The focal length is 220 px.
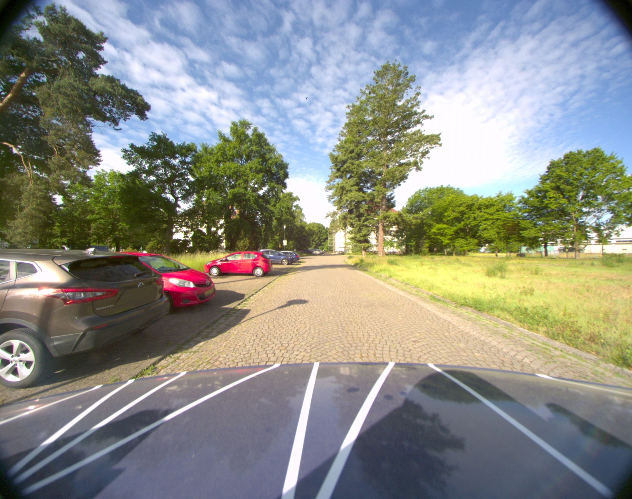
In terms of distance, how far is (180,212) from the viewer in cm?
3419

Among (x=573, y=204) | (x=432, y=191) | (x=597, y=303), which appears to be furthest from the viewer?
(x=432, y=191)

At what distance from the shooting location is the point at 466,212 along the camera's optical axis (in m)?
36.8

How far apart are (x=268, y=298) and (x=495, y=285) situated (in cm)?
922

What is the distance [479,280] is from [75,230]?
59372 mm

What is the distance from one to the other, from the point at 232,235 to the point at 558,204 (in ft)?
141

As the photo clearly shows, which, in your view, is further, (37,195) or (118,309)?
(37,195)

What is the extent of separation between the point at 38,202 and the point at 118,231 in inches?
1250

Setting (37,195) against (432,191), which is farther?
(432,191)

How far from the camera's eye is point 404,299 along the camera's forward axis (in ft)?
24.5

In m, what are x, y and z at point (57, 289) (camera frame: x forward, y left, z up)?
(2.62, 3.07, -0.44)

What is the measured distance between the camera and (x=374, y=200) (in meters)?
36.6

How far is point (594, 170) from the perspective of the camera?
2166cm

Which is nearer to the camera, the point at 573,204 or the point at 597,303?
the point at 597,303

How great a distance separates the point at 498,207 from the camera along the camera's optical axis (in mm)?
32606

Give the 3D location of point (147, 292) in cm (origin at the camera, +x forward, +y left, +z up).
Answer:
(359, 275, -65)

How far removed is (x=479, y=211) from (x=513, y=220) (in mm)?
5728

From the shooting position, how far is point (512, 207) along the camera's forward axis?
3246 cm

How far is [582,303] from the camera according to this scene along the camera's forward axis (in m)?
6.37

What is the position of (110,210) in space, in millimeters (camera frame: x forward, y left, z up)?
(41520, 38709, 7829)

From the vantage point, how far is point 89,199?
4218cm

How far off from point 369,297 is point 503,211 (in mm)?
36203

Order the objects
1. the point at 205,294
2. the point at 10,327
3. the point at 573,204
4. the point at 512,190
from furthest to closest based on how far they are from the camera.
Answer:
the point at 512,190 → the point at 573,204 → the point at 205,294 → the point at 10,327
